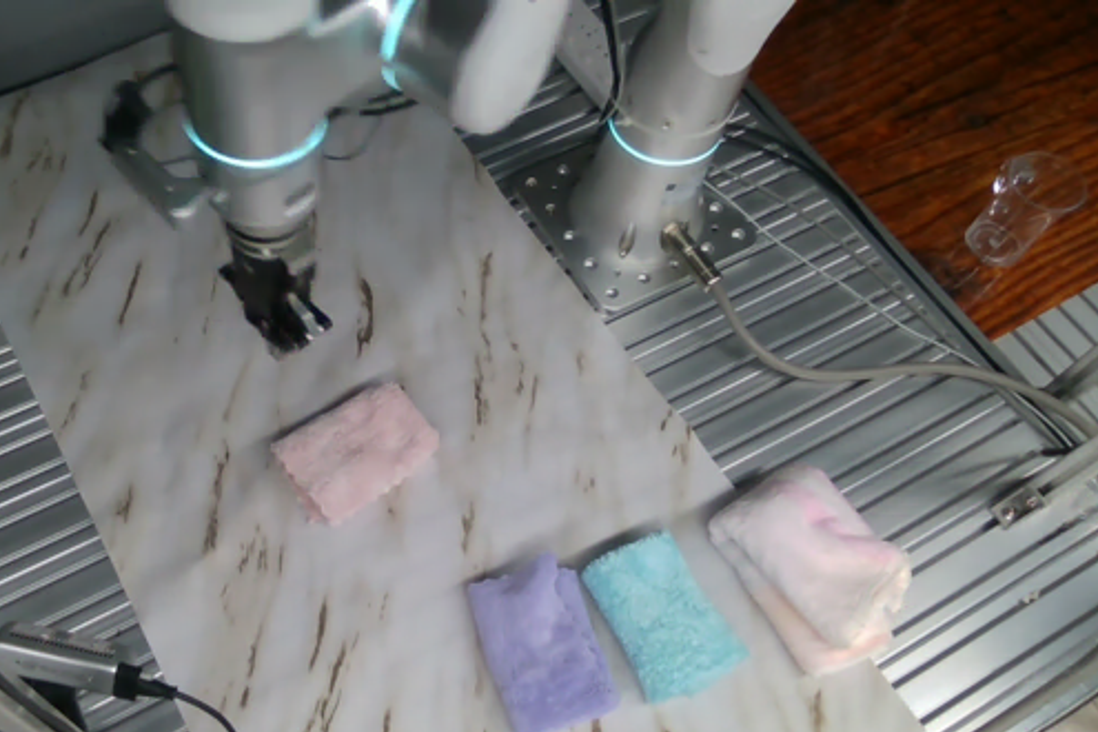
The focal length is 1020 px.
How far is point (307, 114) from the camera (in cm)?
70.5
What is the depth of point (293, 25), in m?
0.63
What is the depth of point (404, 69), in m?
0.70
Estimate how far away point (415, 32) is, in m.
0.68
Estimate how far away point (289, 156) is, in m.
0.73
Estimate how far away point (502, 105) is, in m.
0.69
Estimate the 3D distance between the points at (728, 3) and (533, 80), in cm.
28.1
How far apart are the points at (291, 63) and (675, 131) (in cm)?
52.3
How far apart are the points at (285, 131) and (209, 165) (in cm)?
7.5
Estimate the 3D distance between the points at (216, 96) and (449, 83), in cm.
15.5
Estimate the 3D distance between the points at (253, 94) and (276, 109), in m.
0.02
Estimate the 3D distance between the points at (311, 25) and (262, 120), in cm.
7.5
